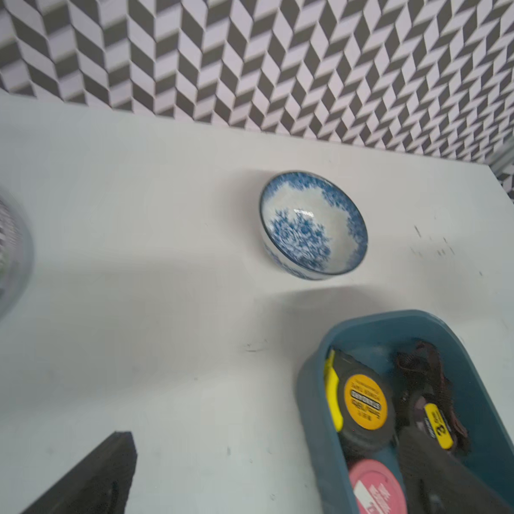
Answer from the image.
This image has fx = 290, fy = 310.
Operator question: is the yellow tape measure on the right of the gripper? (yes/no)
yes
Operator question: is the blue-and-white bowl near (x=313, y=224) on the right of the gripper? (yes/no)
yes
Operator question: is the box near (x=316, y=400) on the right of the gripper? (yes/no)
yes
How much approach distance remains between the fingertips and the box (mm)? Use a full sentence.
Along where the gripper points, the separation between its tips and the box is 96 millimeters.
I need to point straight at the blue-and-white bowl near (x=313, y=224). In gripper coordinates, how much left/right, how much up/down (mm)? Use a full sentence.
Aligning the claw with the blue-and-white bowl near (x=313, y=224) in the tool frame takes 83 millimeters to the right and 25 millimeters down.
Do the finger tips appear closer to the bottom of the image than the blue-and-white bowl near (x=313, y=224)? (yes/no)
Yes.
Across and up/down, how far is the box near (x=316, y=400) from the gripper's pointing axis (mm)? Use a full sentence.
In gripper coordinates, pointing the fingers straight at the box near (x=316, y=400) calls for a shift of 55 millimeters to the right and 100 millimeters down.
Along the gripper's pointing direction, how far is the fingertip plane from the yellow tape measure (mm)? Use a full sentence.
The forward offset of the yellow tape measure from the gripper's fingertips along the gripper's axis is 113 millimeters.
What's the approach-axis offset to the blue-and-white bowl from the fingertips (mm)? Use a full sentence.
Only counting the approach direction, the blue-and-white bowl is forward of the fingertip plane by 278 millimeters.
